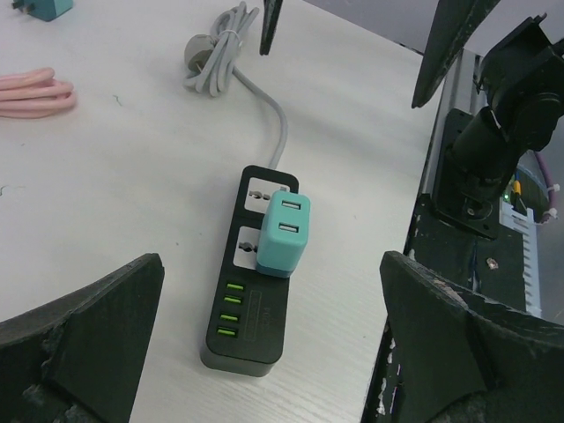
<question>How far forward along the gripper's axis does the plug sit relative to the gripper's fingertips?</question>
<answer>approximately 2.2 in</answer>
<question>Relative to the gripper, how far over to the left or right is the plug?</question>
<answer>right: 0.2 in</answer>
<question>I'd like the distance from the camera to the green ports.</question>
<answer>approximately 9.5 in</answer>
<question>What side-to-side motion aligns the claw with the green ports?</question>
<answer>left: 1.1 in</answer>
